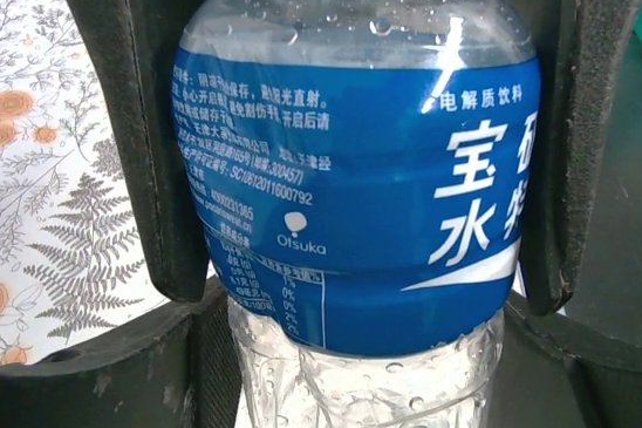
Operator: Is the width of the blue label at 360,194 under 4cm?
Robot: No.
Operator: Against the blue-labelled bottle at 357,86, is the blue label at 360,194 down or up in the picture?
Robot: Down.
